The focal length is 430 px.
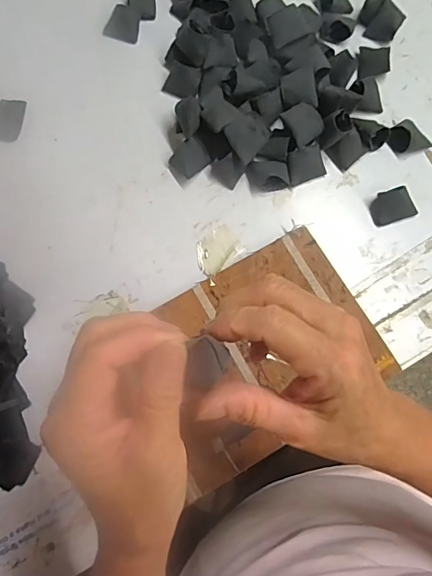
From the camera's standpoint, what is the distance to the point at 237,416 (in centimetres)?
21.0

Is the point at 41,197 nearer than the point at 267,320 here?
No

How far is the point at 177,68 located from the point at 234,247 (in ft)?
0.743

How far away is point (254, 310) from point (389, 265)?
0.308 metres

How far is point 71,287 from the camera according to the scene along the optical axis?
18.27 inches

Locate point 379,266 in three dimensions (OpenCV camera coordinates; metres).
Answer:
(0.175, -0.023, 0.465)

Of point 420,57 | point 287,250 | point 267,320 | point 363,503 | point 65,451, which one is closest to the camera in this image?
point 65,451

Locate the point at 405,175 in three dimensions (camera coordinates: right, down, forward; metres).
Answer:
(0.218, -0.129, 0.495)

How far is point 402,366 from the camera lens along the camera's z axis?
44.2cm

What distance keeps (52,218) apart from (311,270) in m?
0.293

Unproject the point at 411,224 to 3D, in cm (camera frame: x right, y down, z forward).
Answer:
(21.6, -7.1, 47.7)

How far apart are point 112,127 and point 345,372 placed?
0.429 metres

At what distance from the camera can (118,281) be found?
1.528 ft

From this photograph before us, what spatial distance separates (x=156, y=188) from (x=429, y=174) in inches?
12.31

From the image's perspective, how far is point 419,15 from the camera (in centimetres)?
54.6

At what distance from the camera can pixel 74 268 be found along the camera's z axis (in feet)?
1.538

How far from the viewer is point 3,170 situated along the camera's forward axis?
0.502 meters

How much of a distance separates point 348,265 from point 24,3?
0.533m

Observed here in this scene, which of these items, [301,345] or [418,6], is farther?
[418,6]

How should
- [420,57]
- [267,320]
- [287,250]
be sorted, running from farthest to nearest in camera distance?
[420,57]
[287,250]
[267,320]

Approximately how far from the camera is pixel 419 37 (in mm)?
539

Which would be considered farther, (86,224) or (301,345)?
(86,224)

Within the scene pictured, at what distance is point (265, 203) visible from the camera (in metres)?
0.484
